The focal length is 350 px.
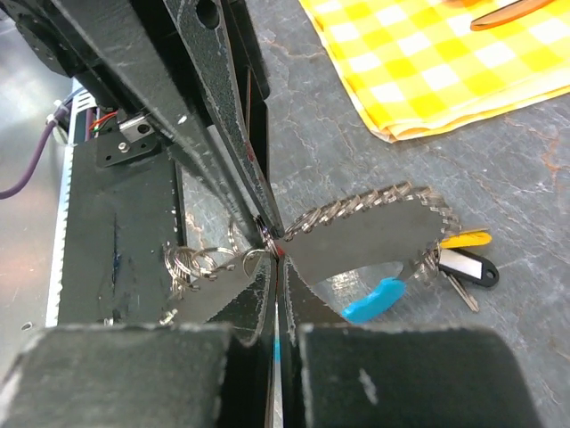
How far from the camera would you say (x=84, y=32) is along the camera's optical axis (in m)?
0.107

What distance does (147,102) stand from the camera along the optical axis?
11.8 centimetres

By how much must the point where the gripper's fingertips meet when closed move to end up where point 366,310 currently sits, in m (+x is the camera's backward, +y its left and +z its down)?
(-0.079, -0.056, 0.042)

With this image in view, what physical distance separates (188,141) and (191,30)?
0.036m

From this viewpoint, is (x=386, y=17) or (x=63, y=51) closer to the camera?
(x=63, y=51)

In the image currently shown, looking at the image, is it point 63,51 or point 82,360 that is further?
point 63,51

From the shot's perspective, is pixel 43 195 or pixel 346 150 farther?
pixel 43 195

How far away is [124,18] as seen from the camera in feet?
0.355

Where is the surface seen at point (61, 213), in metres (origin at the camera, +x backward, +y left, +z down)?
(-0.350, 0.226, -0.001)

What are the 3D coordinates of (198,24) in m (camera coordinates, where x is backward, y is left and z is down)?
(-0.112, 0.028, -0.062)

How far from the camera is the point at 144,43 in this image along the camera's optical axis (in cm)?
11.1

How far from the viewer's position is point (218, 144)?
0.428 feet

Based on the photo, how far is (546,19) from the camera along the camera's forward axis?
314 mm

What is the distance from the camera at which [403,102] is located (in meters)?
0.304

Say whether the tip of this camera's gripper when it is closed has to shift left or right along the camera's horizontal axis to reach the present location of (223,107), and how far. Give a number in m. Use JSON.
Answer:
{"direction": "left", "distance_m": 0.019}

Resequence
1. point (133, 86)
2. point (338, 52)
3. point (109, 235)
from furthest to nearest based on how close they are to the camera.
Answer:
point (338, 52), point (109, 235), point (133, 86)

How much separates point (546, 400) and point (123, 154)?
15.44 inches

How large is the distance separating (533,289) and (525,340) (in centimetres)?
3.4

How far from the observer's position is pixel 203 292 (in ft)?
0.500

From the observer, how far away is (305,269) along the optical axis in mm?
168

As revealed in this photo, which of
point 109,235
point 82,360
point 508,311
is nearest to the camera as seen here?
point 82,360

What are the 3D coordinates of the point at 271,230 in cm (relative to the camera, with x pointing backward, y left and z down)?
(-15.1, 0.5, 0.7)

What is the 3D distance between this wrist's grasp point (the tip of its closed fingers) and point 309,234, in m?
0.021

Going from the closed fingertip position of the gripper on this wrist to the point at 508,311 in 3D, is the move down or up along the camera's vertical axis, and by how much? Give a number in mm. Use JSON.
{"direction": "down", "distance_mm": 42}

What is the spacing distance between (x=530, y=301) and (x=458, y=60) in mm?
219

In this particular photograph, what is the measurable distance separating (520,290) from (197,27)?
9.63 inches

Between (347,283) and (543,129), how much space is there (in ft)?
0.653
